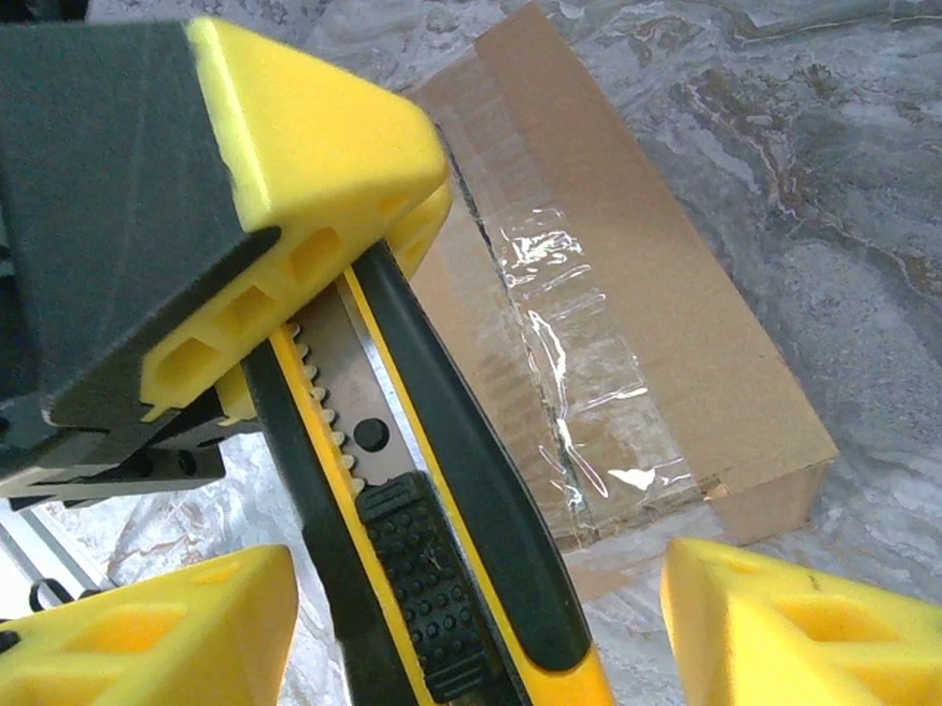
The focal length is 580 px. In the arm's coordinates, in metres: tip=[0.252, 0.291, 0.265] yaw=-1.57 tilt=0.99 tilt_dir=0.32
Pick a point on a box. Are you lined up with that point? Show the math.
Box: at (633, 386)
Spot straight below the gripper: (479, 571)
Error right in the image ≈ 0.017 m
Error up in the image ≈ 0.059 m
Image right, in the arm's axes = (cos(yaw), sin(yaw)) = (cos(-1.57), sin(-1.57)) = (0.001, -1.000)
Image up, in the arm's axes = (-sin(yaw), cos(yaw)) = (1.000, 0.001)
Move = error right × image right + error up × image up = 0.017 × (0.001, -1.000) + 0.059 × (1.000, 0.001) = (0.059, -0.017) m
Goal = tip + move = (0.252, 0.291) + (0.059, -0.017) = (0.311, 0.274) m
Length of the move = √(0.059² + (-0.017)²) = 0.061 m
Lined up (within 0.02 m)? 0.061 ≥ 0.02, so no
